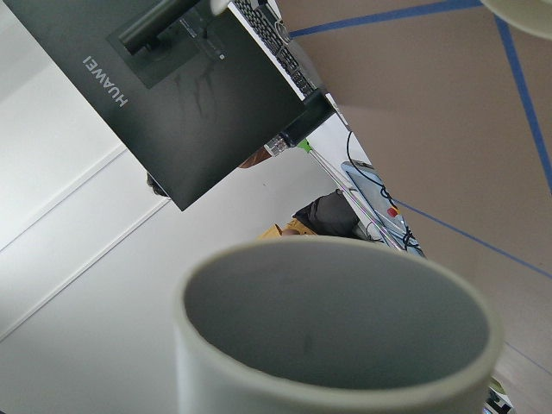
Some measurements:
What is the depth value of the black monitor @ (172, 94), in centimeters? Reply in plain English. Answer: Along the camera's viewing axis, the black monitor @ (172, 94) is 73.9 cm out.
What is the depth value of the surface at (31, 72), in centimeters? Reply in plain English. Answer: The estimated depth of the surface at (31, 72) from the camera is 218.0 cm.
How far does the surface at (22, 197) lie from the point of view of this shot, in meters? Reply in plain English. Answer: The distance from the camera to the surface at (22, 197) is 2.347 m.
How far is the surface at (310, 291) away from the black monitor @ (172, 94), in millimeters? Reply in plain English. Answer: A string stretched from the surface at (310, 291) to the black monitor @ (172, 94) would measure 672 mm.
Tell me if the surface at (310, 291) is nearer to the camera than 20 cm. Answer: Yes.
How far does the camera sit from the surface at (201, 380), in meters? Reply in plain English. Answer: In this image, the depth of the surface at (201, 380) is roughly 0.085 m.
